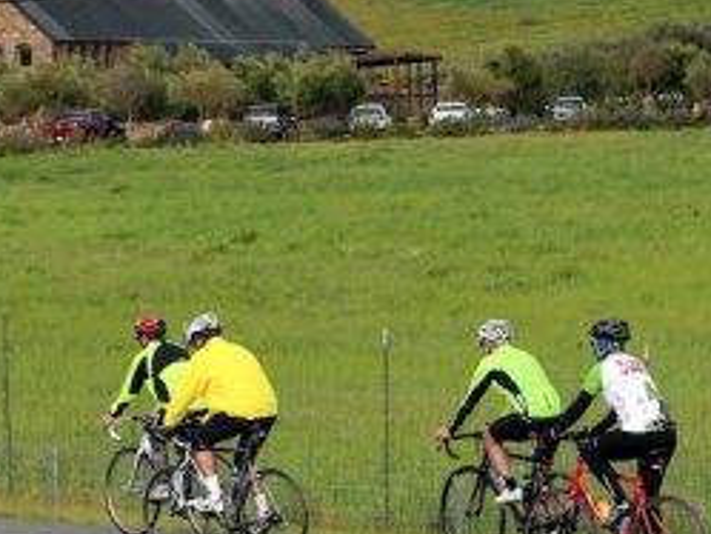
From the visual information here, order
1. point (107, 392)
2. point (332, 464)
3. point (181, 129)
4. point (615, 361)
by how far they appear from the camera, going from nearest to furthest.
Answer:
point (615, 361)
point (332, 464)
point (107, 392)
point (181, 129)

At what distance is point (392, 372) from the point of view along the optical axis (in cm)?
3173

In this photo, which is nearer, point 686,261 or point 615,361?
point 615,361

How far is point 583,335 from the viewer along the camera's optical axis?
110 feet

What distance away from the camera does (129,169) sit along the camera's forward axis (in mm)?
64360

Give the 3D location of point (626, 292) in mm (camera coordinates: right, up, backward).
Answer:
(4219, -400, -37592)

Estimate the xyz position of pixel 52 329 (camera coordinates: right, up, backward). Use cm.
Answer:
(-475, -99, -3804)

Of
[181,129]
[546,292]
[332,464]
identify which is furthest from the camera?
[181,129]

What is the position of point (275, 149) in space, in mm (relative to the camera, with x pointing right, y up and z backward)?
(-2175, 3185, -65827)

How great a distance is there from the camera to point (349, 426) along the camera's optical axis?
27.3 m

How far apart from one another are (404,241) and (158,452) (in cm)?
2529

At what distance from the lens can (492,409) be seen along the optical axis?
2848 centimetres

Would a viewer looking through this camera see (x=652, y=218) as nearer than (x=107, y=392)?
No

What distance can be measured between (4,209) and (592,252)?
1903 cm

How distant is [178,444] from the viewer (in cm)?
1917

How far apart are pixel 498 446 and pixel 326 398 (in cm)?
1213

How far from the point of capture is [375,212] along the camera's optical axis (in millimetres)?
49528

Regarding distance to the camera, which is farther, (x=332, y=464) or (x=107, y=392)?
(x=107, y=392)

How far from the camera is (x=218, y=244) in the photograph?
152 ft

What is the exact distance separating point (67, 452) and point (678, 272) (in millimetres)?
15483

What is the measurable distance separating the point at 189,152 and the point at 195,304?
28089mm

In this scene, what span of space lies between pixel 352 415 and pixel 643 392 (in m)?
12.4

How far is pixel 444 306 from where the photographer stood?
38.0m
